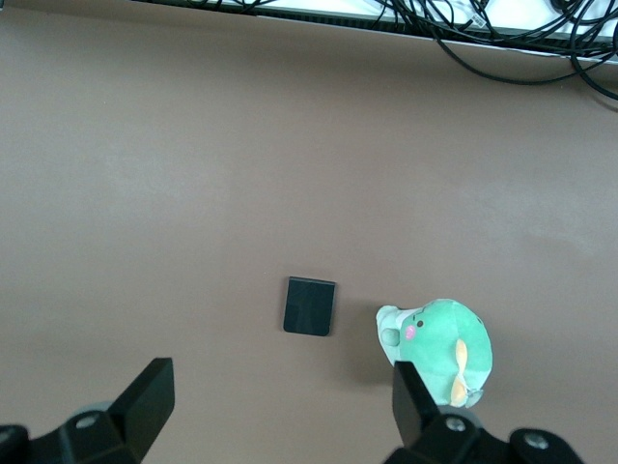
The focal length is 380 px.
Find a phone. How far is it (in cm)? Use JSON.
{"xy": [310, 302], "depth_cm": 57.8}
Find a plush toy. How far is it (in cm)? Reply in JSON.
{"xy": [440, 335], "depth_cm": 41.3}
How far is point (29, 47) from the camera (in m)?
0.587
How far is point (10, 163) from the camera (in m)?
0.586
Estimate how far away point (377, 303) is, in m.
0.584
